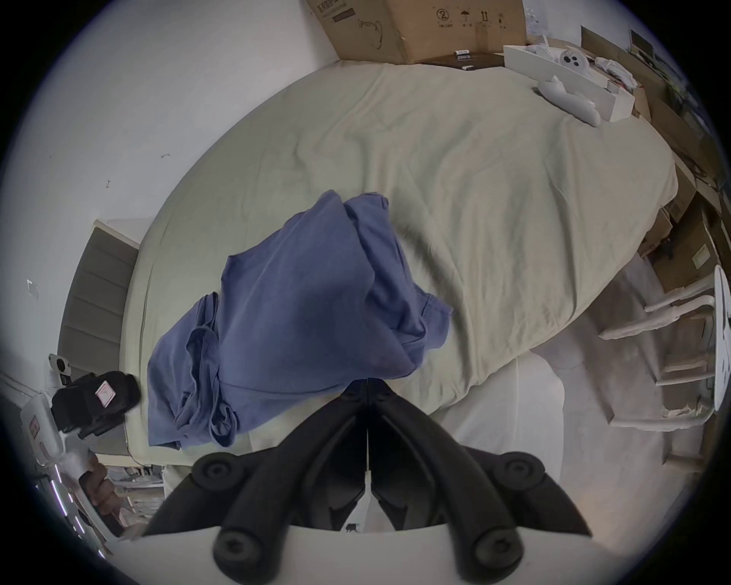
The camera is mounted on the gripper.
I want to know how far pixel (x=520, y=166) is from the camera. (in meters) Its depth is about 0.156 meters.
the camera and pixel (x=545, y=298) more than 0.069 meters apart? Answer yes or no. yes
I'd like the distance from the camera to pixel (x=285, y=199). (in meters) Somewhere near 0.251 meters.
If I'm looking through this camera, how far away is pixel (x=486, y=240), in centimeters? Around 14.8 centimeters.
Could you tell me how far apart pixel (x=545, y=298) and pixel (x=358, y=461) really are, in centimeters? 15.8 centimeters
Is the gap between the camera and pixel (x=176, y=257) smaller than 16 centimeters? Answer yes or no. no
